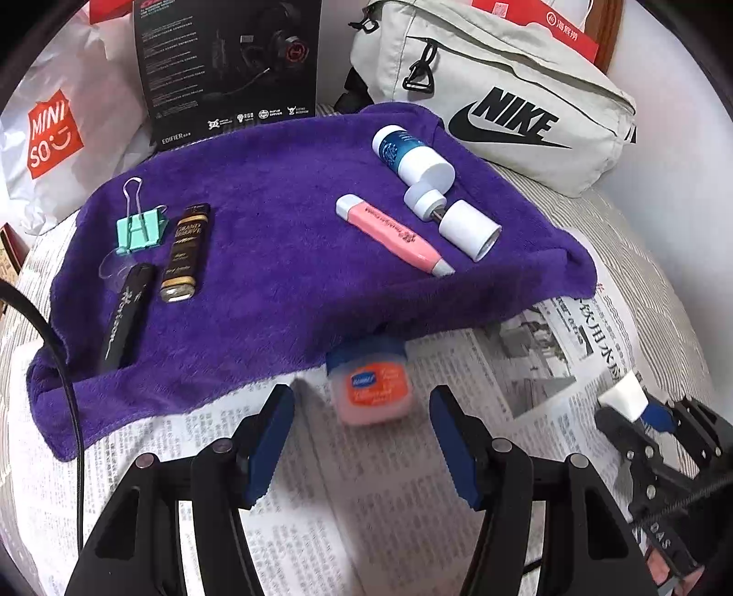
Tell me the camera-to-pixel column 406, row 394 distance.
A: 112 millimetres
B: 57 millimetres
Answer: A
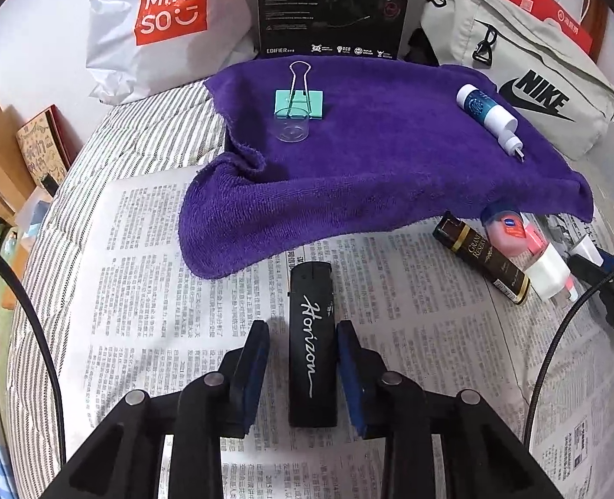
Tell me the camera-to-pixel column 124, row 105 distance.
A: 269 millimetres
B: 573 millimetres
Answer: A
